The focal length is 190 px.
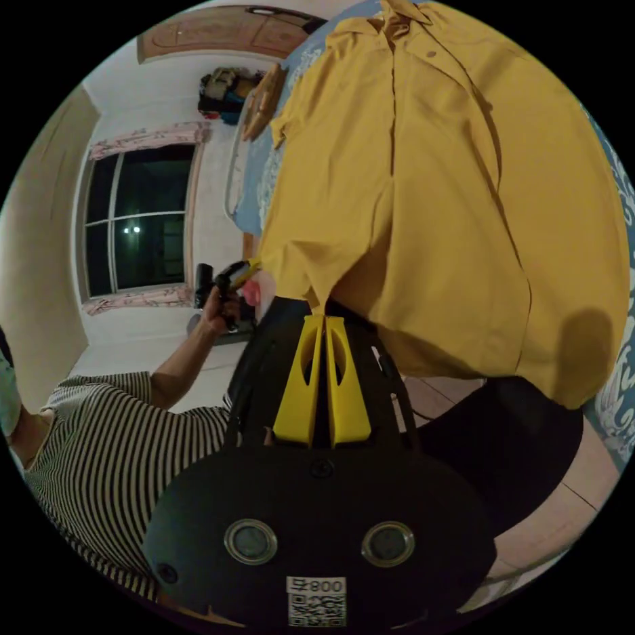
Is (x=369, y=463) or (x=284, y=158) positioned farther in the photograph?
(x=284, y=158)

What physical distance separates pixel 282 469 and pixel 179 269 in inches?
192.23

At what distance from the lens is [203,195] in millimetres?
3024

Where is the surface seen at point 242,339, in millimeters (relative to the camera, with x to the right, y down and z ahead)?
(-1478, 418, 3550)

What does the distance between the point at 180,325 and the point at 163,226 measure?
218.2cm

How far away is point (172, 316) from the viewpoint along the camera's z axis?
3257mm

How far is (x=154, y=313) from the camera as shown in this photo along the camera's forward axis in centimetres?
304.4

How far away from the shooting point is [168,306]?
10.303 ft

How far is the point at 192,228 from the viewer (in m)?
3.252

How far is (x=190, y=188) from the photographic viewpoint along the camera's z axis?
113.08 inches

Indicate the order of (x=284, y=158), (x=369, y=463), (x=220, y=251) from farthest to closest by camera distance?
1. (x=220, y=251)
2. (x=284, y=158)
3. (x=369, y=463)

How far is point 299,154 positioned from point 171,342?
4.231 meters

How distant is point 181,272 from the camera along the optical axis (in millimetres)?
3653

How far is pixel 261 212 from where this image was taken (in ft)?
2.611

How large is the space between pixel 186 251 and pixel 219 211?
113.5 cm

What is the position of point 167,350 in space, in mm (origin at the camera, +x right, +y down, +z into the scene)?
(-2989, 635, 3050)

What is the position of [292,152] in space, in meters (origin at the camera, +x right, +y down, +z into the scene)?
(-0.081, -0.517, 0.462)

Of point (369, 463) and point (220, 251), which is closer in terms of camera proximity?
point (369, 463)

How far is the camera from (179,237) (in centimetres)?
330.9

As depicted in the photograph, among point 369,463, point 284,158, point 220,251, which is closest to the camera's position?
point 369,463

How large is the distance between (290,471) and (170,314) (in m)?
4.387

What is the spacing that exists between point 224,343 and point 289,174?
3.426 m
